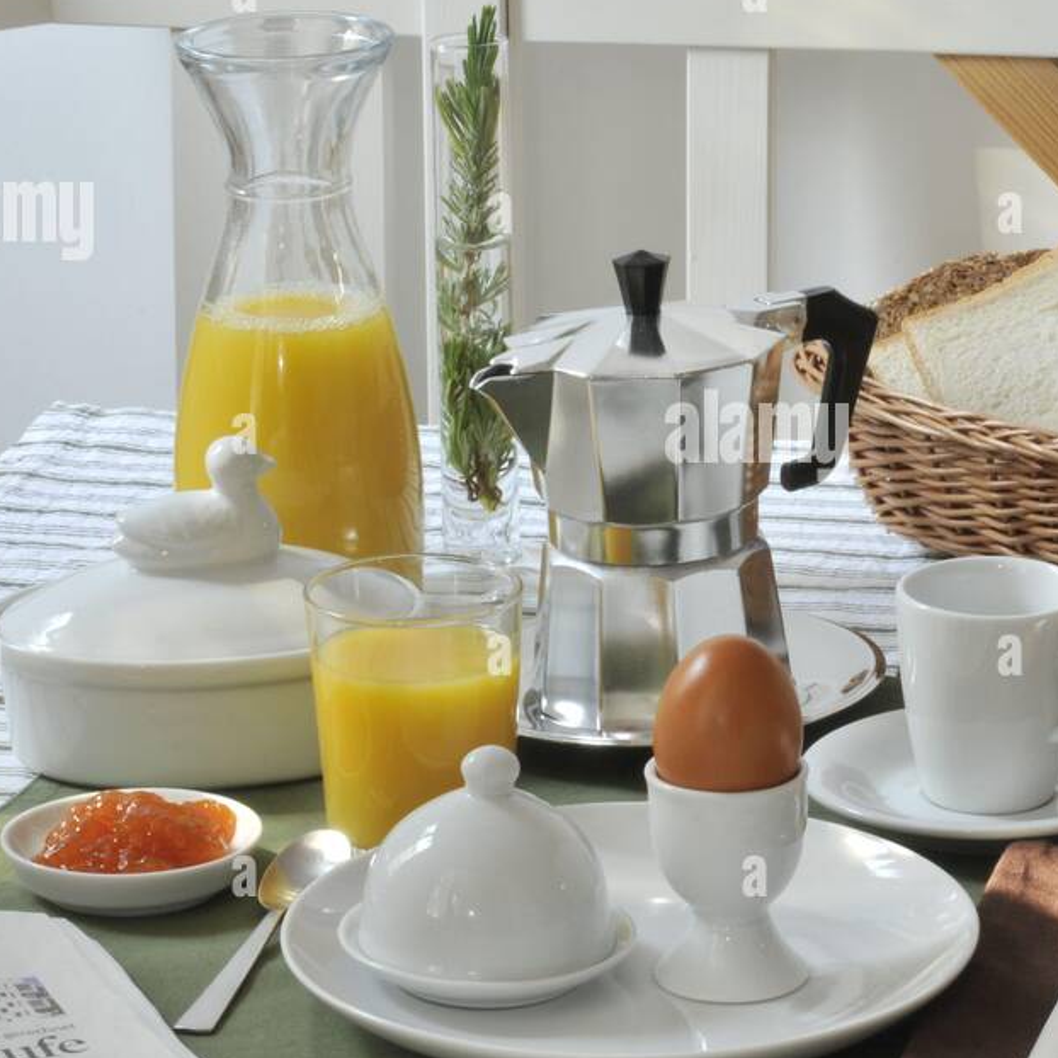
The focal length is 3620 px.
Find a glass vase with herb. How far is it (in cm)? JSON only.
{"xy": [470, 288], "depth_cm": 145.2}
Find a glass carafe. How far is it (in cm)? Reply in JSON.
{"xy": [298, 293], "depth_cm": 140.0}
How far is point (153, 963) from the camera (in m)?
1.16
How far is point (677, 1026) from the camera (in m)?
1.11
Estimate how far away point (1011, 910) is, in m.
1.19
